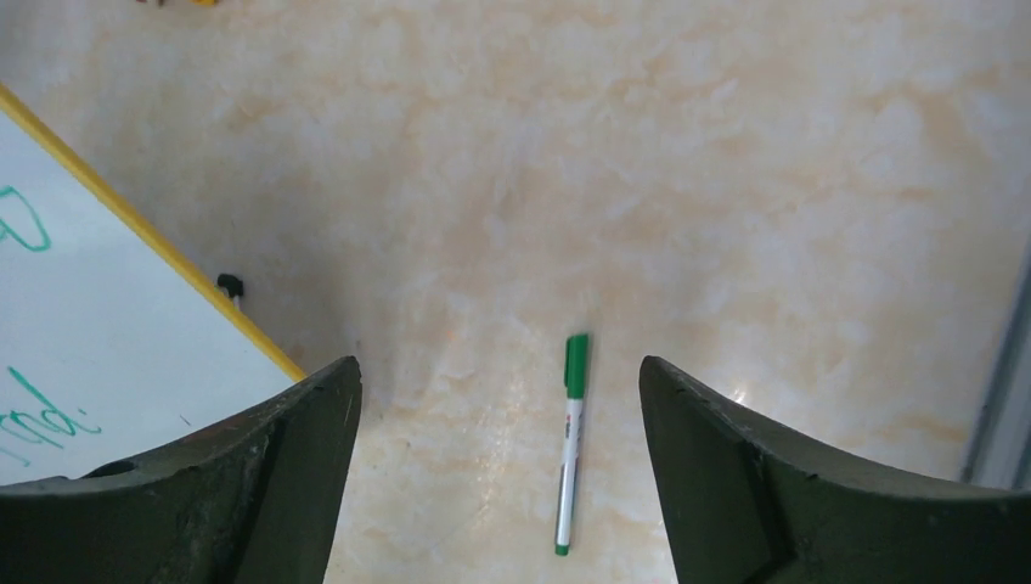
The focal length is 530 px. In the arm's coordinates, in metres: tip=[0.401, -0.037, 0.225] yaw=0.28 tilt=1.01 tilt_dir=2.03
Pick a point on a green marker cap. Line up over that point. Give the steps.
Green marker cap: pixel (578, 343)
Spot straight below the gripper: (590, 363)
Gap right in the image ≈ -0.007 m
Gap up in the image ≈ 0.013 m
Image right, in the arm's axes = (cos(yaw), sin(yaw)) = (cos(0.28), sin(0.28)) = (0.961, 0.276)
Image up, in the arm's axes = (-sin(yaw), cos(yaw)) = (-0.276, 0.961)
Move = gap right * image right + gap up * image up = -0.007 * (0.961, 0.276) + 0.013 * (-0.276, 0.961) = (-0.010, 0.011) m
New position = tip + move = (0.401, -0.037) + (-0.010, 0.011) = (0.391, -0.026) m
Length of the move = sqrt((-0.010)^2 + 0.011^2) = 0.015 m
Already lined up (within 0.02 m)? 0.015 < 0.02, so yes
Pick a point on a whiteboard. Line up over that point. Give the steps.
Whiteboard: pixel (130, 365)
Spot straight below the gripper: (590, 363)
Gap right in the image ≈ -0.263 m
Gap up in the image ≈ -0.002 m
Image right, in the arm's axes = (cos(yaw), sin(yaw)) = (cos(0.28), sin(0.28)) = (0.961, 0.276)
Image up, in the arm's axes = (-sin(yaw), cos(yaw)) = (-0.276, 0.961)
Move = gap right * image right + gap up * image up = -0.263 * (0.961, 0.276) + (-0.002) * (-0.276, 0.961) = (-0.252, -0.075) m
New position = tip + move = (0.401, -0.037) + (-0.252, -0.075) = (0.149, -0.112) m
Length of the move = sqrt((-0.252)^2 + (-0.075)^2) = 0.263 m
Already lined up (within 0.02 m)? 0.263 >= 0.02, so no
